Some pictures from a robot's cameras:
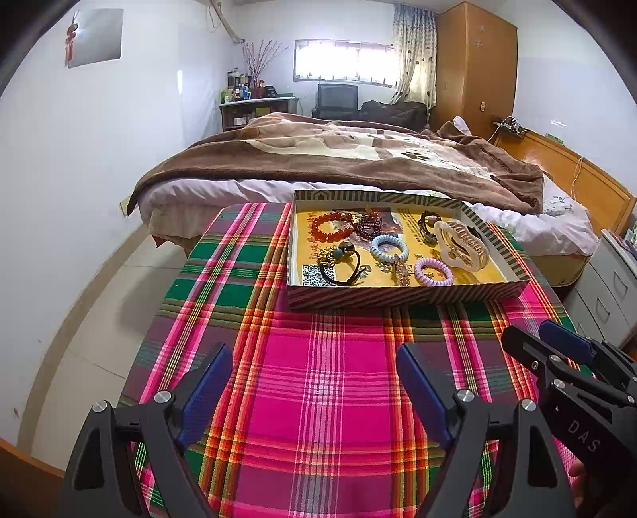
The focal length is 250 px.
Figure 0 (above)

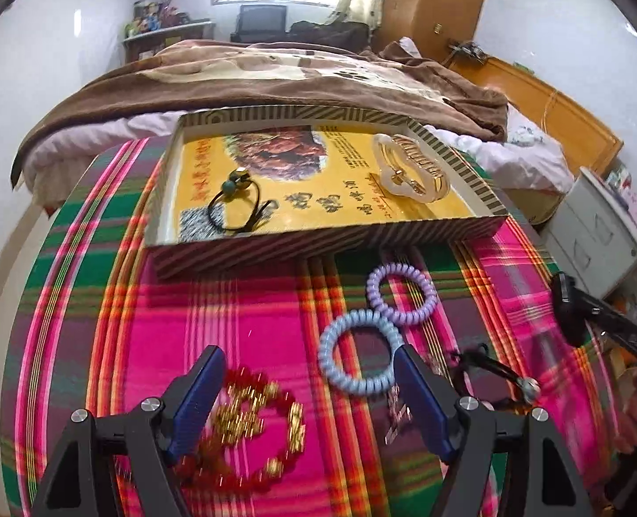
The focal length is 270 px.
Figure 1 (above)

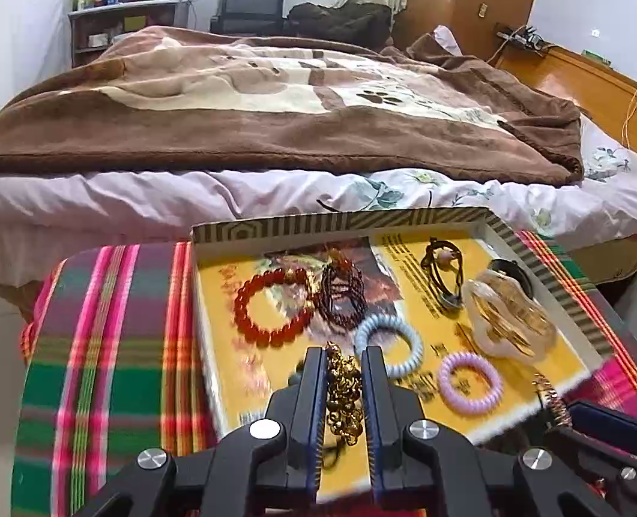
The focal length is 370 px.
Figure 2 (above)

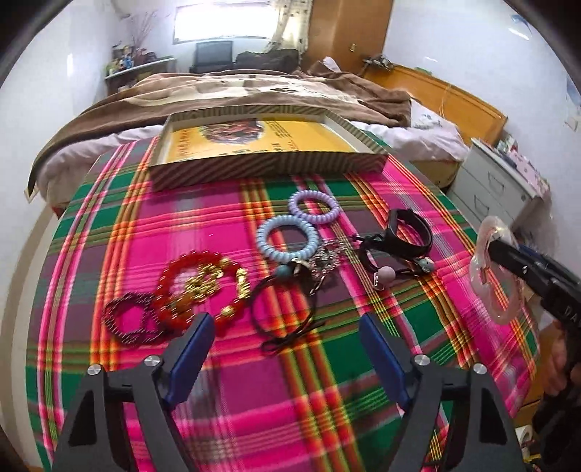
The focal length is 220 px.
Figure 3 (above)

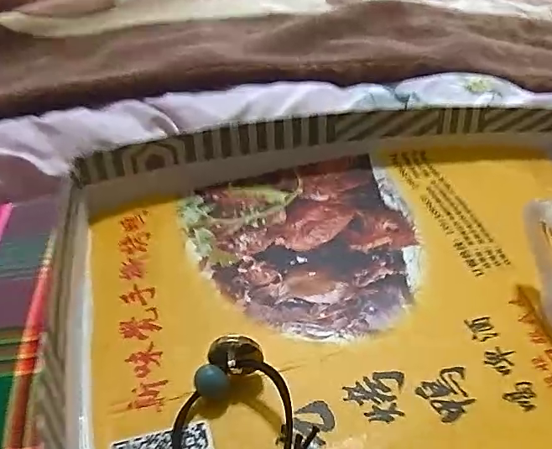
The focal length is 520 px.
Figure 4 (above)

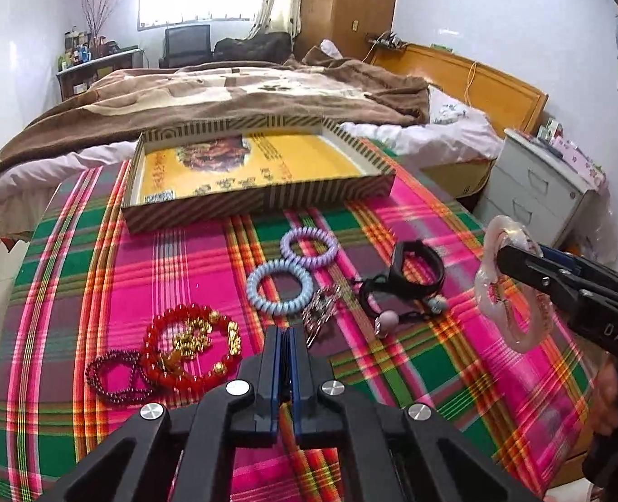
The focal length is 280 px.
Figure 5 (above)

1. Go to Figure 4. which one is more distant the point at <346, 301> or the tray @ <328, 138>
tray @ <328, 138>
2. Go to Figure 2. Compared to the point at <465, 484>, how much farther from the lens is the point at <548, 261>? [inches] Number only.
13.2
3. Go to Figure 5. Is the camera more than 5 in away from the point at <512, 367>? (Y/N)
Y
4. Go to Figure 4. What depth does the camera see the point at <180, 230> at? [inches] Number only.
10.4
